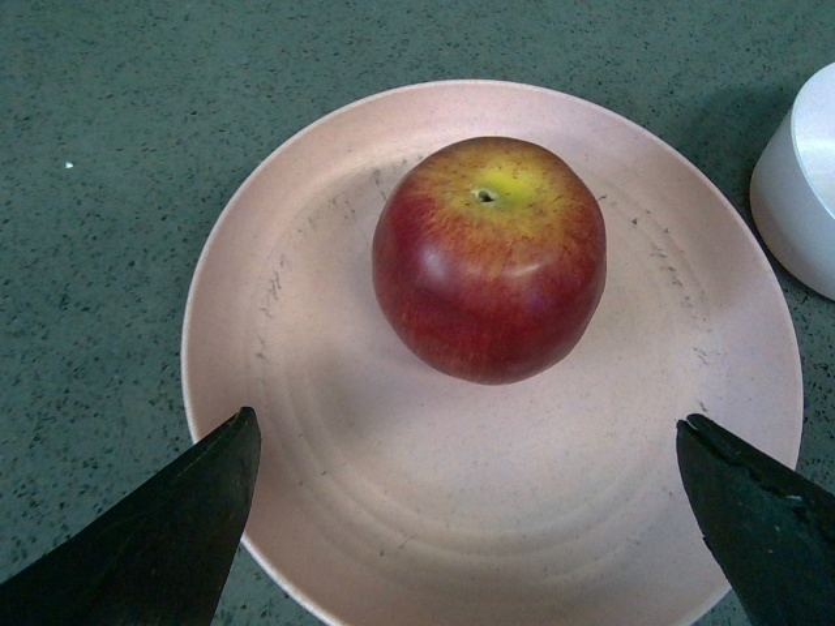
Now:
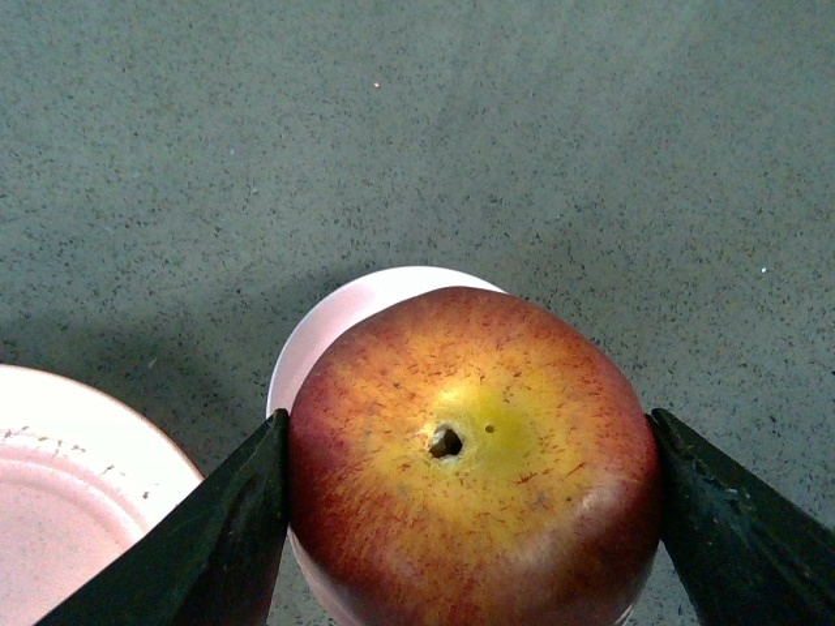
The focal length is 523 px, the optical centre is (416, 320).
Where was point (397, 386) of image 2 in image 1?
moved
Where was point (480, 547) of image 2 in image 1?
moved
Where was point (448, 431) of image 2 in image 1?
moved
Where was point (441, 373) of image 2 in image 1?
moved
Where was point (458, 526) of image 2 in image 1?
moved
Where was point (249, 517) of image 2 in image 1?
on the gripper
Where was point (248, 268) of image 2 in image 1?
[678, 75]
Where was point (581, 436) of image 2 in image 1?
moved
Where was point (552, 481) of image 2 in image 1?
moved
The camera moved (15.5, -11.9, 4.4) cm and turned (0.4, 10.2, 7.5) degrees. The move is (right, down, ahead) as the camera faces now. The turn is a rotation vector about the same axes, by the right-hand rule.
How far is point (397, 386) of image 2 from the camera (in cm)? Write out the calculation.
Same point in image 1: it moved, so can't triangulate
Depth ≈ 8.7 cm
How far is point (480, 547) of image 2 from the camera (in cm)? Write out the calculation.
Same point in image 1: it moved, so can't triangulate
Depth ≈ 7.7 cm
